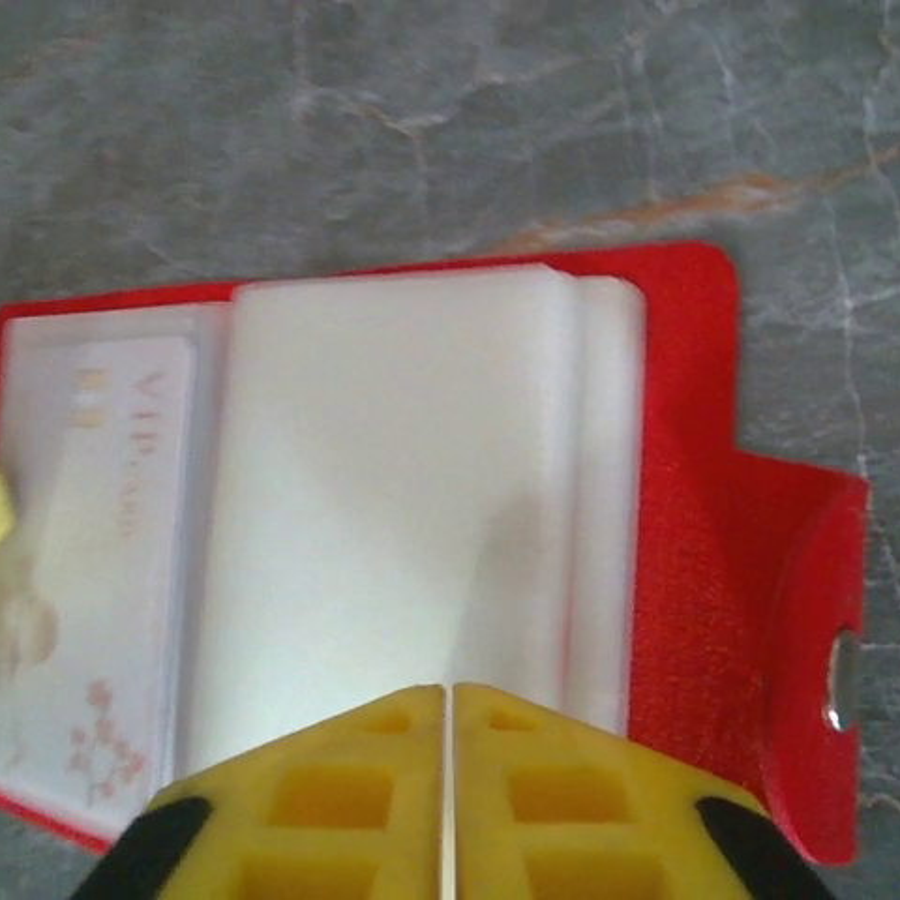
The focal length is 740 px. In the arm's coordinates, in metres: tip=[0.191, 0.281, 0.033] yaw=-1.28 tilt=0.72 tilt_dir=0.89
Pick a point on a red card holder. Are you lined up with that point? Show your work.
Red card holder: pixel (749, 595)
Spot straight below the gripper: (511, 689)
Error right in the image ≈ 0.034 m
Error up in the image ≈ 0.016 m
Image right, in the arm's axes = (cos(yaw), sin(yaw)) = (cos(-1.28), sin(-1.28)) = (0.287, -0.958)
Image up, in the arm's axes = (-sin(yaw), cos(yaw)) = (0.958, 0.287)
Move = error right × image right + error up × image up = 0.034 × (0.287, -0.958) + 0.016 × (0.958, 0.287) = (0.025, -0.028) m
New position = tip + move = (0.191, 0.281) + (0.025, -0.028) = (0.216, 0.253) m
Length of the move = √(0.025² + (-0.028)²) = 0.038 m
Lined up (within 0.02 m)? 0.038 ≥ 0.02, so no
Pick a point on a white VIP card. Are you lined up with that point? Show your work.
White VIP card: pixel (70, 664)
Spot straight below the gripper: (511, 689)
Error right in the image ≈ -0.084 m
Error up in the image ≈ 0.000 m
Image right, in the arm's axes = (cos(yaw), sin(yaw)) = (cos(-1.28), sin(-1.28)) = (0.287, -0.958)
Image up, in the arm's axes = (-sin(yaw), cos(yaw)) = (0.958, 0.287)
Move = error right × image right + error up × image up = -0.084 × (0.287, -0.958) + 0.000 × (0.958, 0.287) = (-0.024, 0.080) m
New position = tip + move = (0.191, 0.281) + (-0.024, 0.080) = (0.167, 0.361) m
Length of the move = √((-0.024)² + 0.080²) = 0.084 m
Lined up (within 0.02 m)? 0.084 ≥ 0.02, so no
